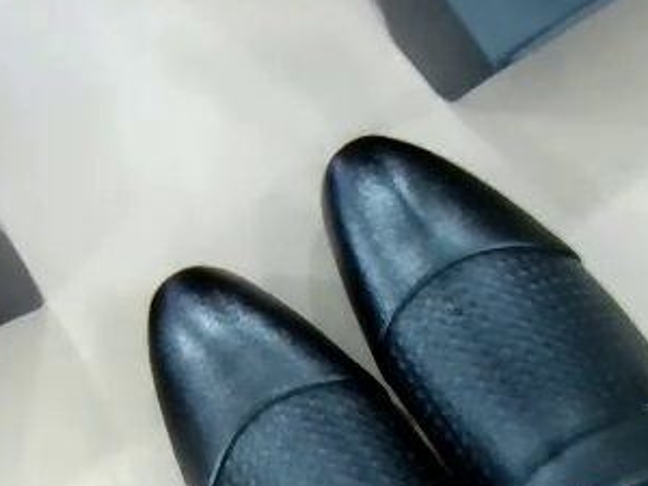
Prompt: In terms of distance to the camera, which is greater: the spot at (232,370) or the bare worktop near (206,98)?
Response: Farther: the bare worktop near (206,98)

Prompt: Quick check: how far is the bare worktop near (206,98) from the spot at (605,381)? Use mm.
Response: Straight line: 201 mm.

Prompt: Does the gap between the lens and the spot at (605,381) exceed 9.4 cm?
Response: yep

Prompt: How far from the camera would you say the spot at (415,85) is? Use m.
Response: Close to 0.321 m.

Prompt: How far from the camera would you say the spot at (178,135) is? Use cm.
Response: Depth: 32.8 cm.

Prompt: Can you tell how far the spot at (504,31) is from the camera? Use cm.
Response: About 25.4 cm.

